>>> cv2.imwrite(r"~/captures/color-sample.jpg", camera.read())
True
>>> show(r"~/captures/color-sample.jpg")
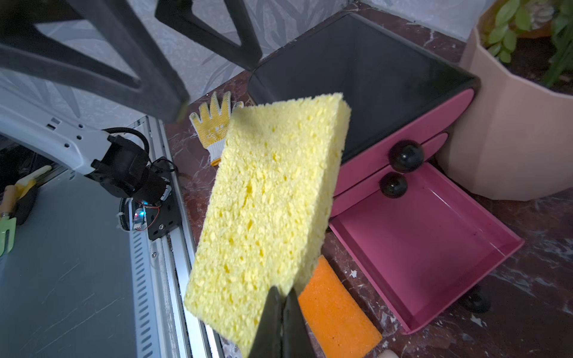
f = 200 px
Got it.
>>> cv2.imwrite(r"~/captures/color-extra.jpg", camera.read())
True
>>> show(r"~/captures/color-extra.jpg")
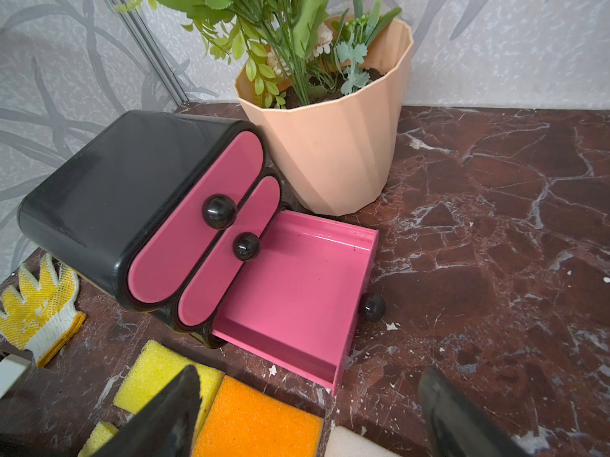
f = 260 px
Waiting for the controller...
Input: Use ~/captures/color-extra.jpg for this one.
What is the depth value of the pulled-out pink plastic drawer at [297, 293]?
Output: It's 12.7 in away.
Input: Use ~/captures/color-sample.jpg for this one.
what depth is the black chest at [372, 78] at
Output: It's 8.3 in away.
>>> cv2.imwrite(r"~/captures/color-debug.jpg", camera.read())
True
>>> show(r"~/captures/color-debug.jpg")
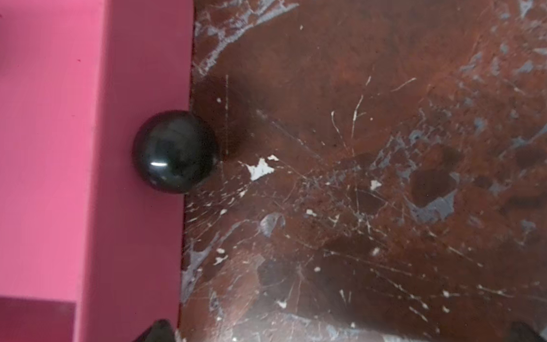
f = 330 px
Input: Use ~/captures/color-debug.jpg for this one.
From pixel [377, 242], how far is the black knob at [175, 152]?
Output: Approximately 3.3 in.
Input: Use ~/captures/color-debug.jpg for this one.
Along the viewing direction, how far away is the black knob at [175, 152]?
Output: The depth is 5.1 in.
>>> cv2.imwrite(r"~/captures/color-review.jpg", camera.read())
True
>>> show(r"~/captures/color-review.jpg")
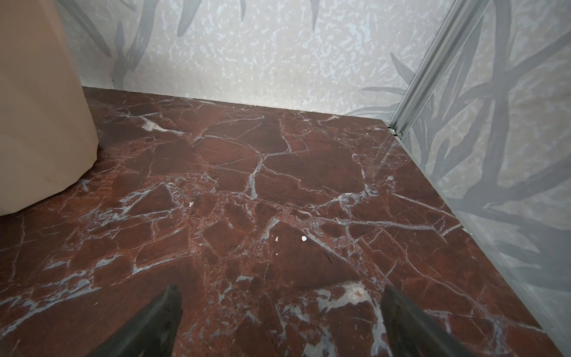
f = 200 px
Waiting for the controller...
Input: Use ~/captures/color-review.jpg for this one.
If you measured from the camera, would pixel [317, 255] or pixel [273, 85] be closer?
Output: Pixel [317, 255] is in front.
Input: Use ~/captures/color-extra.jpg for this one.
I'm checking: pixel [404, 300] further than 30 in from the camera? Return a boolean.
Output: False
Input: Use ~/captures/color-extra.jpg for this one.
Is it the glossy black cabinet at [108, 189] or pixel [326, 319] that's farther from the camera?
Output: Pixel [326, 319] is further.
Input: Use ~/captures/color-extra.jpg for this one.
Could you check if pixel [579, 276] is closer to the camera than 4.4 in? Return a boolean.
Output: False
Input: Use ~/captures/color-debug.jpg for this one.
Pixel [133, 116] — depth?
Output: Maybe 5.3 in.
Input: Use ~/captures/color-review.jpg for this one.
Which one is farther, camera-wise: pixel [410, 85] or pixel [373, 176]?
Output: Pixel [410, 85] lies farther out.
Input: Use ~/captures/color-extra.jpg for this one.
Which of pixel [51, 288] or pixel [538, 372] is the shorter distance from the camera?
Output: I'd say pixel [538, 372].
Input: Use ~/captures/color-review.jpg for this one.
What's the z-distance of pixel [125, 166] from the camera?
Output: 9.8 in.
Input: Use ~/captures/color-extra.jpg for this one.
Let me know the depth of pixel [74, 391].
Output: I'd estimate 13.3 in.
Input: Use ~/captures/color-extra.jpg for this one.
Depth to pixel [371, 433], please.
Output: Its depth is about 9.5 in.
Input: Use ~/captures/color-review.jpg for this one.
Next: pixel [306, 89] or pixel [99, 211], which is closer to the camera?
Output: Pixel [99, 211], it seems.
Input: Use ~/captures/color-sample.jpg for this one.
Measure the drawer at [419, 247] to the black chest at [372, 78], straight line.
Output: Roughly 8.8 in.
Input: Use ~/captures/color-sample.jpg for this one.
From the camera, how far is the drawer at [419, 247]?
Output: About 11.1 in from the camera.
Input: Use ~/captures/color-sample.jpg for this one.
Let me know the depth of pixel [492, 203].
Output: Close to 11.5 in.
